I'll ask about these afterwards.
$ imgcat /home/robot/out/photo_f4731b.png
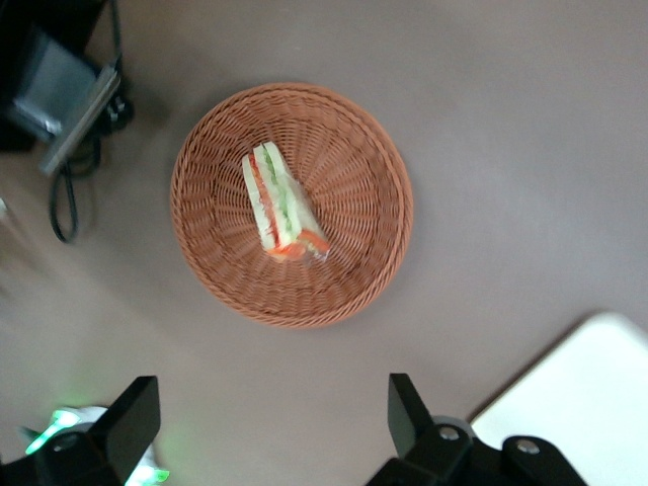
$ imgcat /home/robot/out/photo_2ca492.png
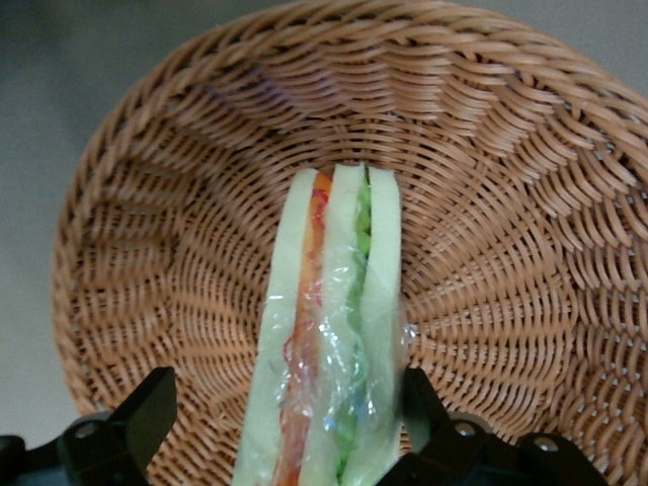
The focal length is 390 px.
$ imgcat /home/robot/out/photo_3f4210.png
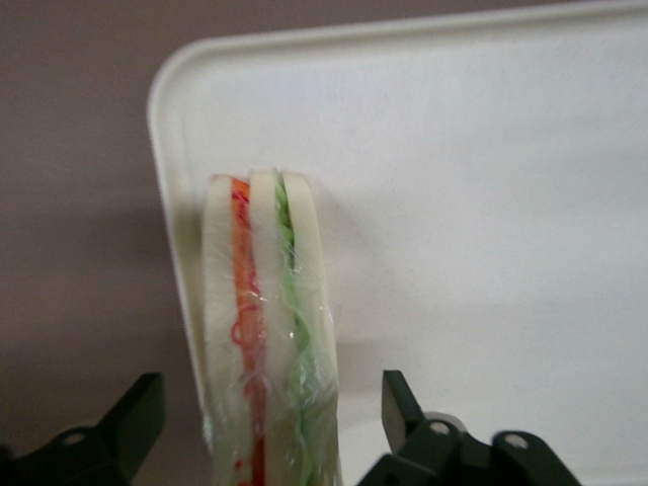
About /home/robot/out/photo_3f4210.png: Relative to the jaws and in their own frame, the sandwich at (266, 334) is 0.4 inches to the left, 1.0 inches up and 0.7 inches back.
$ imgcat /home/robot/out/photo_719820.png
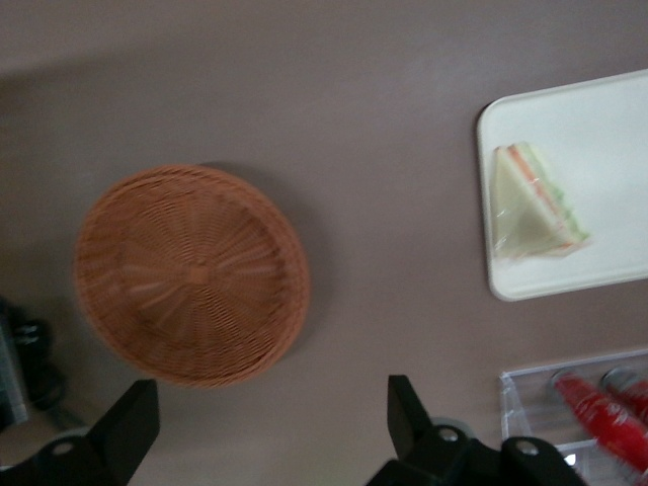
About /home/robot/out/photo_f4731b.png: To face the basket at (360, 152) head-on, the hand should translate 2.2 inches to the right and 4.5 inches up.
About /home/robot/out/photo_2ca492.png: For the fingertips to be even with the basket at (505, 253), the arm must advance 1.6 inches.
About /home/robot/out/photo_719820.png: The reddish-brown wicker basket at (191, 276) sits 15.9 inches from the gripper's fingertips.
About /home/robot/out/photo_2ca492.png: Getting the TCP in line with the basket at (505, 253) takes 4.0 inches to the right and 1.7 inches up.
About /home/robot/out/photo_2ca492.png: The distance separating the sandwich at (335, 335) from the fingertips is 1.2 inches.
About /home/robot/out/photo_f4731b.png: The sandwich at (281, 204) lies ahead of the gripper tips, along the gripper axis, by 12.0 inches.
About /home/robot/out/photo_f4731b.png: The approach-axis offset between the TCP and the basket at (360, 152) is 13.6 inches.
